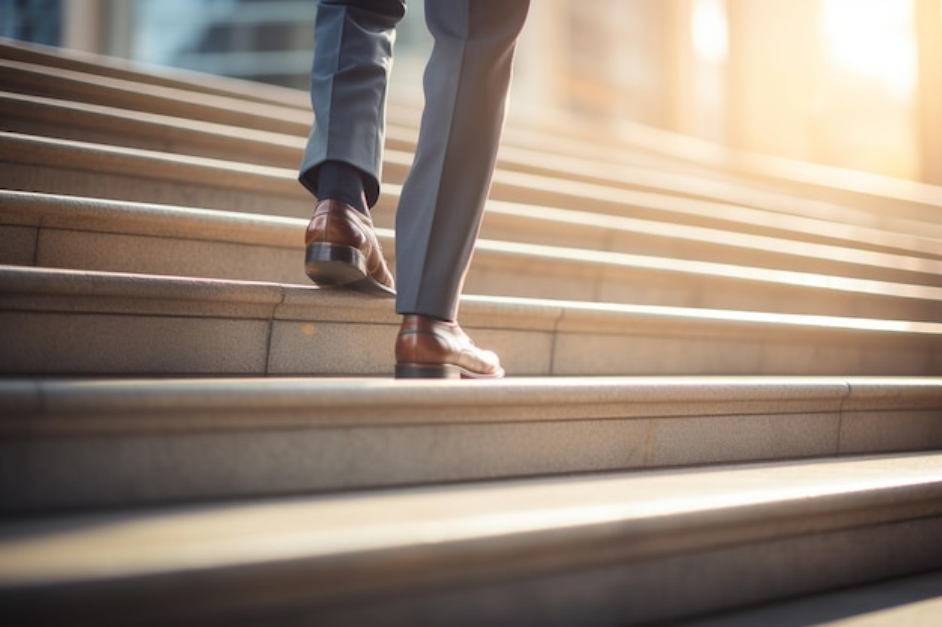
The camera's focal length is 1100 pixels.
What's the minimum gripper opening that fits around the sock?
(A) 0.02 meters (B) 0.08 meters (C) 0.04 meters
B
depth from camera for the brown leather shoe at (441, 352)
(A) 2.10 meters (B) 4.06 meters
A
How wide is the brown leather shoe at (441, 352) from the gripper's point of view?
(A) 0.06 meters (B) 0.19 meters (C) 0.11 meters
C
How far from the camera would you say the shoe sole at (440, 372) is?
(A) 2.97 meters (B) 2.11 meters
B
